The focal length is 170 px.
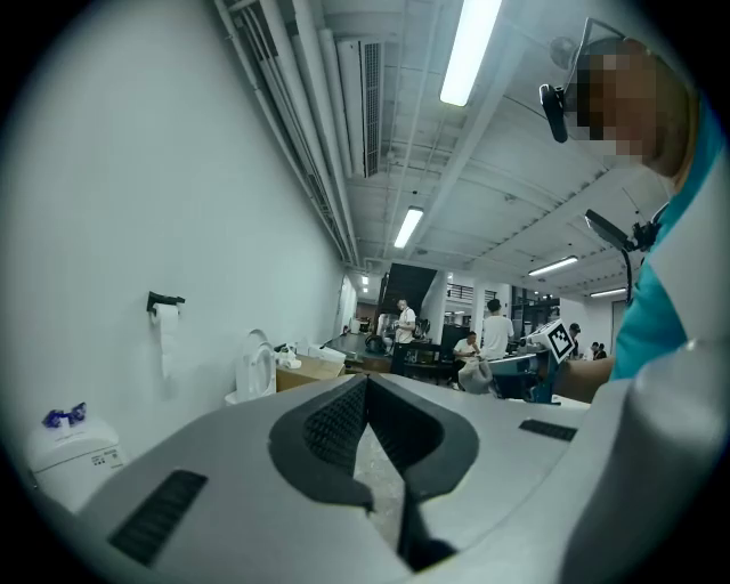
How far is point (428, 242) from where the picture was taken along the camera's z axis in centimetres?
339.1

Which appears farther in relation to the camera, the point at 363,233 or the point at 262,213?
the point at 363,233

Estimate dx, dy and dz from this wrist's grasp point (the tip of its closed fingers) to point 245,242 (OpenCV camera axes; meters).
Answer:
(-0.952, -0.442, 1.067)

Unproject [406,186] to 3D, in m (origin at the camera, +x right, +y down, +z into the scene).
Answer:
(0.535, -1.370, 2.014)

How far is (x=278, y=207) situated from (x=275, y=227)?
0.708 ft

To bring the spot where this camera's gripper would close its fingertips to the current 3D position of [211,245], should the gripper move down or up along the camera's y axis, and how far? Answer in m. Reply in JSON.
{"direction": "up", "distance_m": 0.345}

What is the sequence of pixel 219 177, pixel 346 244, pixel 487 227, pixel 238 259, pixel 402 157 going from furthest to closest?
pixel 346 244 → pixel 487 227 → pixel 402 157 → pixel 238 259 → pixel 219 177

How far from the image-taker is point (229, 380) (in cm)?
103.2

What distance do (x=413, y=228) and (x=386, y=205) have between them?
1.823 feet

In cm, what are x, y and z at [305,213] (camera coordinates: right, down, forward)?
(-79.6, -102.6, 209.6)

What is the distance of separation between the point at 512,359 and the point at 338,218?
8.337 ft

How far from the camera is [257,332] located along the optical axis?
109.4 centimetres

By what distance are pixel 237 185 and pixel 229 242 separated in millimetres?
423

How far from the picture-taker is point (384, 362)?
3801 mm

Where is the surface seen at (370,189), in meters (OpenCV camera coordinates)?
(0.063, -1.398, 2.170)

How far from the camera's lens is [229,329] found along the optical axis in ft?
3.527

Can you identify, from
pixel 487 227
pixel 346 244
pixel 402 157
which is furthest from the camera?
pixel 346 244

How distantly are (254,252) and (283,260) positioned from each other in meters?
0.477

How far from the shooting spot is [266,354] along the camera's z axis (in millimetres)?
1145

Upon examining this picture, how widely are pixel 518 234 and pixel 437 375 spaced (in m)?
3.433

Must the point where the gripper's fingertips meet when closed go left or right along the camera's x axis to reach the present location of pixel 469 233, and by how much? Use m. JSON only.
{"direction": "right", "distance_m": 1.870}

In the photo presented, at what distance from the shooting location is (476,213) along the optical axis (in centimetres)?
221.3

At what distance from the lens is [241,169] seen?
939mm

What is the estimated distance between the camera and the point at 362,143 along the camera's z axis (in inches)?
50.23

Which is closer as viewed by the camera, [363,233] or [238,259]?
[238,259]

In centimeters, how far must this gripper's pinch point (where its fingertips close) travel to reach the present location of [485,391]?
27.2

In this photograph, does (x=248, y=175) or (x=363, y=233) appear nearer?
(x=248, y=175)
